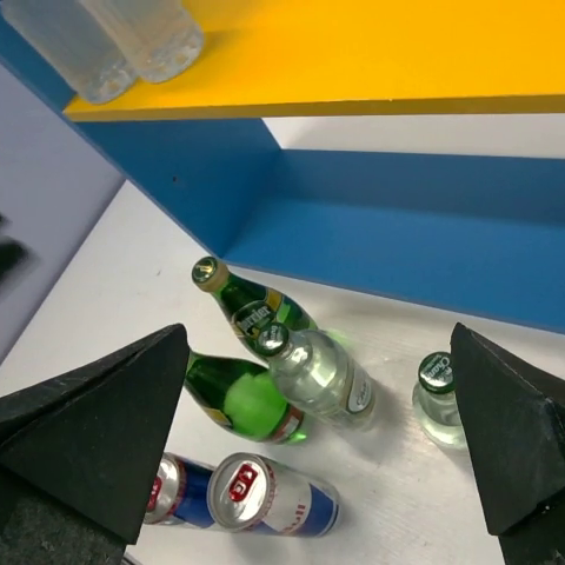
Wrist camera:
I'd like to know the width of the can located at (259, 494). [centimetres] Tell me briefly. The can located at (259, 494) is approximately 5.3 cm in width.
between the green bottle located at (236, 391) and the can located at (259, 494) which is further from camera
Answer in a sentence. Looking at the green bottle located at (236, 391) and the can located at (259, 494), the one further back is the green bottle.
